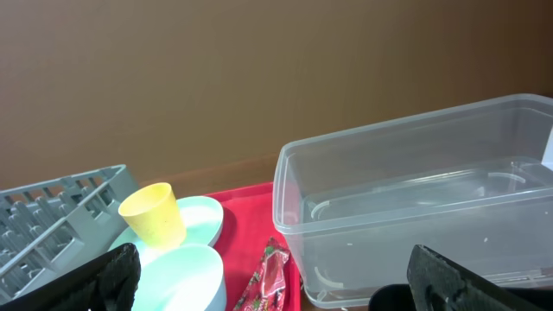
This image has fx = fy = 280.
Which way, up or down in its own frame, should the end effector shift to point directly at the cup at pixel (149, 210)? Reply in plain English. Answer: To aim directly at the cup at pixel (149, 210), the end effector must shift, in its own frame, down.
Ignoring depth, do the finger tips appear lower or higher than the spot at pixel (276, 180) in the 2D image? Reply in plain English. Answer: The finger tips are lower in the 2D image.
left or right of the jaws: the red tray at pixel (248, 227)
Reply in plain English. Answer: Relative to my fingers, the red tray at pixel (248, 227) is on my left.
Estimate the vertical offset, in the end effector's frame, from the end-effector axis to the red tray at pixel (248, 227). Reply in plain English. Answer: For the arm to point straight at the red tray at pixel (248, 227), its up/down shift in the tool frame is 20.0cm down.
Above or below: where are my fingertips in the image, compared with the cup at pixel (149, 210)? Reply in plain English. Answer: The fingertips appear below the cup at pixel (149, 210) in the image.
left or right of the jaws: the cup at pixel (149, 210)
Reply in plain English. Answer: Relative to my fingers, the cup at pixel (149, 210) is on my left.
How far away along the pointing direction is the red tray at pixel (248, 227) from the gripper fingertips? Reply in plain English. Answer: Measured along the approach axis, the fingertips are short of the red tray at pixel (248, 227) by 26.2cm.
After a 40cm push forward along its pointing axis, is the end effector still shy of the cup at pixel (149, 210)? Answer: no
